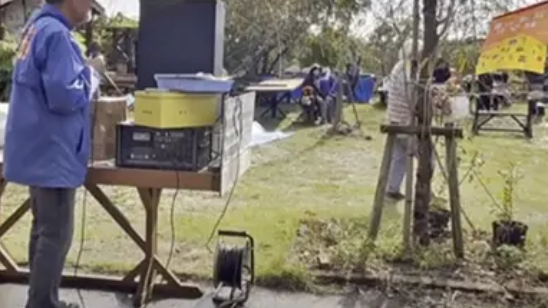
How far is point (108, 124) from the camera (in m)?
2.861
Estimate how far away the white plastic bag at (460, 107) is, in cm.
419.1
